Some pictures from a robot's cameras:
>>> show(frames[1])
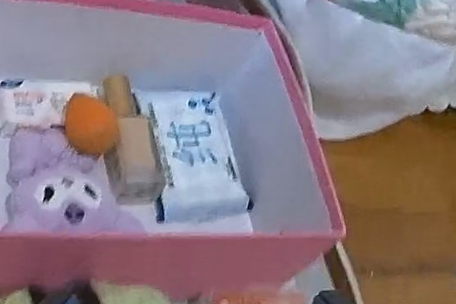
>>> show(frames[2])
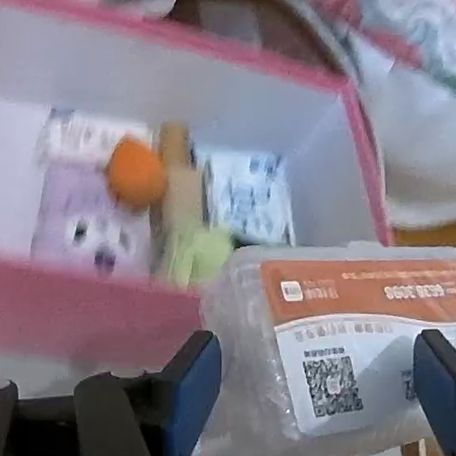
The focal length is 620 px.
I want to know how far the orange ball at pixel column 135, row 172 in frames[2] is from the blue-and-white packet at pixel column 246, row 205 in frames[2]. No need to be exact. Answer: 98 millimeters
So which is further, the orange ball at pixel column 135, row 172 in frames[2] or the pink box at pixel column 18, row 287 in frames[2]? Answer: The orange ball
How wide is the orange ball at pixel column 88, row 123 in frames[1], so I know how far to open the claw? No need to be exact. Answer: 42 millimeters
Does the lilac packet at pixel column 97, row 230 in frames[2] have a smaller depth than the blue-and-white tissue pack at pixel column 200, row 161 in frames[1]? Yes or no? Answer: Yes
